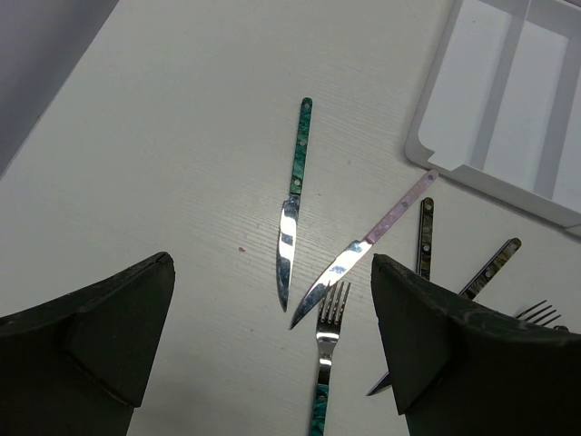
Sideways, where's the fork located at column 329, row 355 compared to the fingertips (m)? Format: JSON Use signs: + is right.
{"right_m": 0.05}
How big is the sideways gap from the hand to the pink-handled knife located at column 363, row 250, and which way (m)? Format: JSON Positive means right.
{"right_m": 0.09}
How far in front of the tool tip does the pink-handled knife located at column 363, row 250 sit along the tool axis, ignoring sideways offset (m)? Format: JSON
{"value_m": 0.13}
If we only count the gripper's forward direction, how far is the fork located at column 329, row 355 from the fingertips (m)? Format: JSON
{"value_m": 0.04}
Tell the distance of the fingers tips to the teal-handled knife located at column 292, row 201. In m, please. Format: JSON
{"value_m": 0.23}
